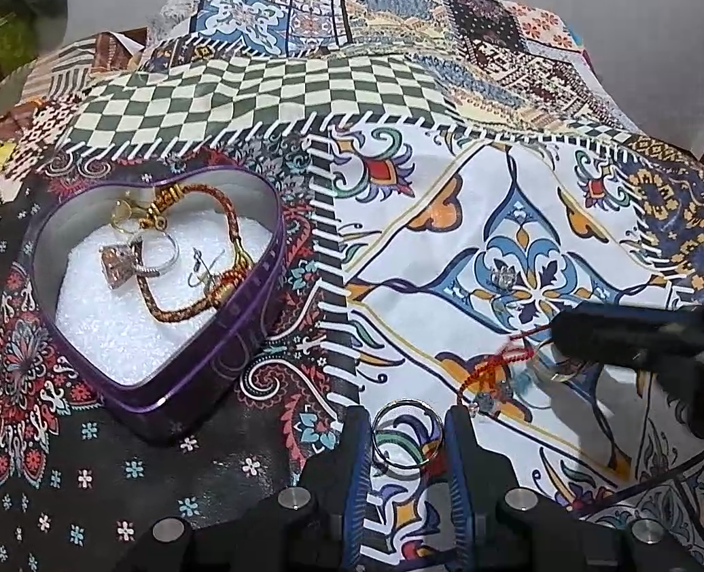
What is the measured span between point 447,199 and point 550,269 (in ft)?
0.21

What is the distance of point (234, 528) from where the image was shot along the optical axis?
0.07 metres

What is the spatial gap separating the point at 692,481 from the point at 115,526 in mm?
222

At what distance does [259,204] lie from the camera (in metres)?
0.15

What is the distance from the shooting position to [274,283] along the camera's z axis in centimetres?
14.5

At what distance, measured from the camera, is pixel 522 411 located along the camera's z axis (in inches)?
5.59

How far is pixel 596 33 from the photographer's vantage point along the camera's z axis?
126.1 centimetres

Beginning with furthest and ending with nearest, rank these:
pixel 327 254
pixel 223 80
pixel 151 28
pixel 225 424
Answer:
pixel 151 28, pixel 223 80, pixel 327 254, pixel 225 424

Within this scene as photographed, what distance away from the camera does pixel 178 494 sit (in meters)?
0.11

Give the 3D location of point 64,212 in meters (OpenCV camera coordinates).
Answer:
(-0.119, -0.031, 0.140)

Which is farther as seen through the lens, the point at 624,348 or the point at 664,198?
the point at 664,198

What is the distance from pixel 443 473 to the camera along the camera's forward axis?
4.96 inches

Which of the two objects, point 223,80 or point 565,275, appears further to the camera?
point 223,80

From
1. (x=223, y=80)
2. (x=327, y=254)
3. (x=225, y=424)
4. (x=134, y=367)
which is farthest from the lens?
(x=223, y=80)

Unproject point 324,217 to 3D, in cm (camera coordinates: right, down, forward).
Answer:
(-1.3, -3.2, 19.5)

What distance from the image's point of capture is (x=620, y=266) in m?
0.21

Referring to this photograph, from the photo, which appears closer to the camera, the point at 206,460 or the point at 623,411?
the point at 206,460

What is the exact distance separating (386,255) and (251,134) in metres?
0.10

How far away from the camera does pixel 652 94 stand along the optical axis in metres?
1.47

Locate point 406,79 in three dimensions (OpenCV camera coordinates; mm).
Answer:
(32, -139, 256)

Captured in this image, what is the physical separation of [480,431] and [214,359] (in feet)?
0.30

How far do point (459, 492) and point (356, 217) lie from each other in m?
0.14

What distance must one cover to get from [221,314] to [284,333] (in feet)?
0.14
